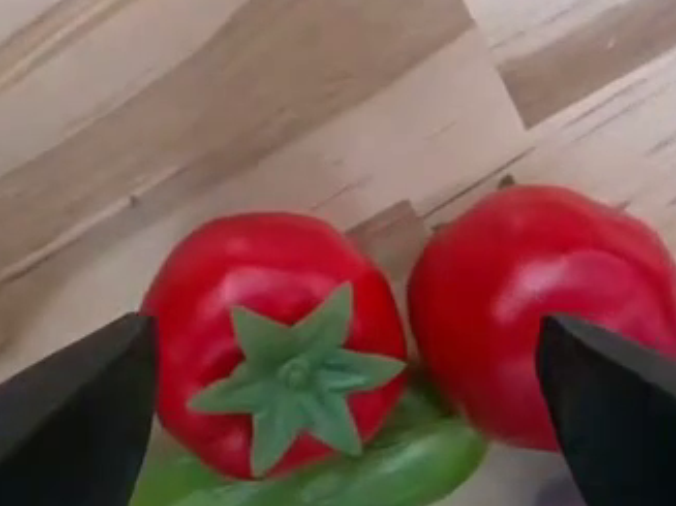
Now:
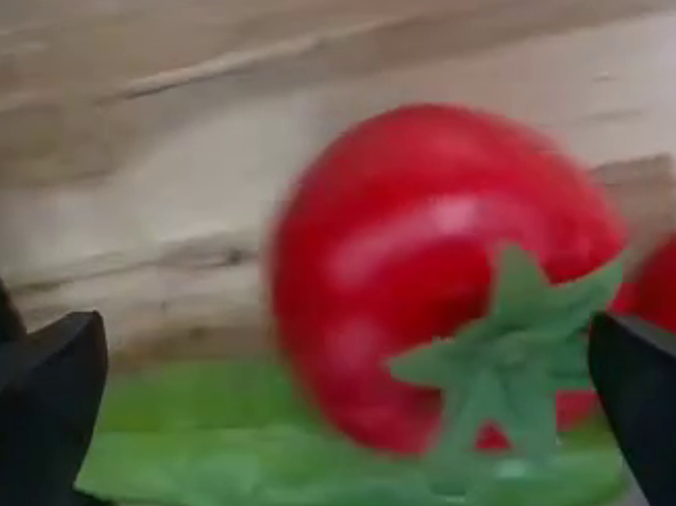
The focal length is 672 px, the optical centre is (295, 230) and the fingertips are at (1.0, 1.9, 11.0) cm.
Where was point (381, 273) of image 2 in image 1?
[192, 348]
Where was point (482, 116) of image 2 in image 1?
[253, 217]
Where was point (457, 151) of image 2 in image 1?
[233, 249]
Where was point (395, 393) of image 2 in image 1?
[234, 426]
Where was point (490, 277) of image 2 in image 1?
[237, 334]
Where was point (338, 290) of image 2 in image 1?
[173, 367]
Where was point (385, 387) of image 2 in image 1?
[219, 423]
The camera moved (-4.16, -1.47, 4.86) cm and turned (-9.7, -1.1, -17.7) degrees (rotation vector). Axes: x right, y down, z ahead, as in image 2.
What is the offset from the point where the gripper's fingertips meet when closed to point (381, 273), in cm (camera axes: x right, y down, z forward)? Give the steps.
Match in image 1: (192, 348)
Lens distortion: small
Without the rotation = (192, 348) rotated by (9.7, 1.1, 17.7) degrees = (193, 200)
Shift in x = 193 − 381 = -188 px
Pixels from centre = 193 − 295 = -102 px
Depth = (focal length × move right − pixels from centre × move ahead) / shift = (672 × (-4.16) − (-102) × 4.86) / (-188) = (-2795.52 − (-495.72)) / (-188) = -2299.8 / (-188) = 12.2 cm
Right of the camera = (x − centre x) × depth / focal length = (381 − 295) × 12.2 / 672 = 1.6 cm
Down from the camera = (y − centre y) × depth / focal length = (273 − 230) × 12.2 / 672 = 0.8 cm
Offset = (right, down, depth) − fingertips = (1.6, 0.8, 12.2) − (1.0, 1.9, 11.0) = (0.6, -1.1, 1.2) cm
Would closing now pinch that exact spot? no
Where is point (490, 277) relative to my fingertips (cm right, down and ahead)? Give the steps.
Match in image 1: (237, 334)
Lens distortion: small
Without the rotation = (237, 334) rotated by (9.7, 1.1, 17.7) degrees = (239, 201)
Shift in x = 239 − 490 = -251 px
Pixels from centre = 239 − 295 = -56 px
Depth = (focal length × move right − pixels from centre × move ahead) / shift = (672 × (-4.16) − (-56) × 4.86) / (-251) = (-2795.52 − (-272.16)) / (-251) = -2523.36 / (-251) = 10.1 cm
Right of the camera = (x − centre x) × depth / focal length = (490 − 295) × 10.1 / 672 = 2.9 cm
Down from the camera = (y − centre y) × depth / focal length = (277 − 230) × 10.1 / 672 = 0.7 cm
Offset = (right, down, depth) − fingertips = (2.9, 0.7, 10.1) − (1.0, 1.9, 11.0) = (1.9, -1.2, -0.9) cm
Would closing now pinch that exact spot? maybe
